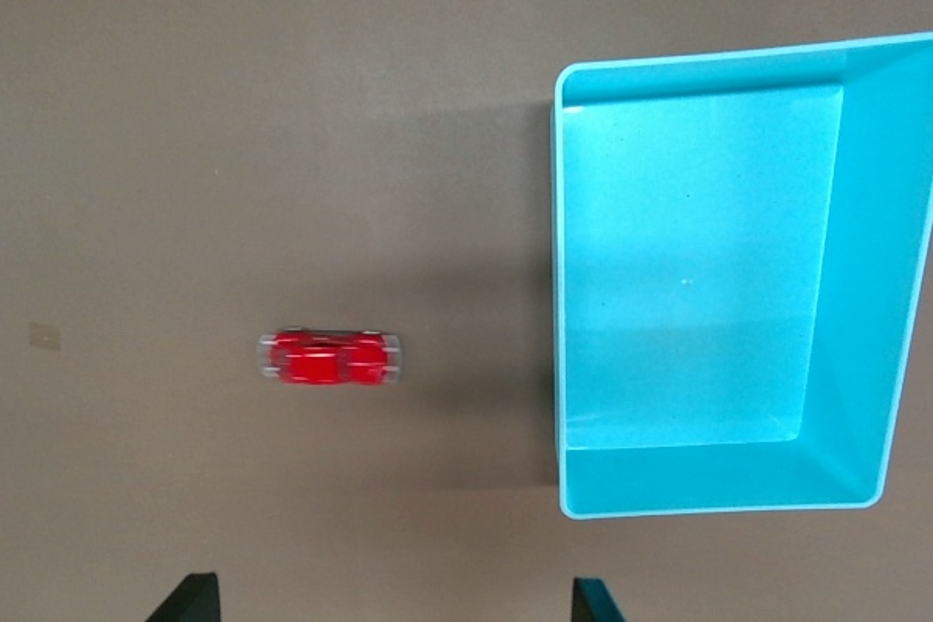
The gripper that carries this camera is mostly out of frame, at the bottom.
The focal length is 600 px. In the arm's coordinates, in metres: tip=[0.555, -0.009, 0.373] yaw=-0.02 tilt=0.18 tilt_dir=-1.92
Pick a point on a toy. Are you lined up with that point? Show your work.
Toy: at (293, 355)
Spot straight below the gripper: (448, 321)
Gap right in the picture: about -0.129 m
Gap up in the picture: about -0.022 m
Picture right, in the arm's axes = (cos(yaw), sin(yaw)) = (cos(-0.02), sin(-0.02)) = (1.000, -0.020)
Picture up, in the arm's axes = (-sin(yaw), cos(yaw)) = (0.020, 1.000)
Move = gap right * picture right + gap up * picture up = -0.129 * (1.000, -0.020) + (-0.022) * (0.020, 1.000) = (-0.129, -0.019) m
Goal = tip + move = (0.555, -0.009) + (-0.129, -0.019) = (0.426, -0.028) m
Distance to move = sqrt((-0.129)^2 + (-0.019)^2) = 0.130 m
Lined up (within 0.02 m)? 0.130 >= 0.02, so no
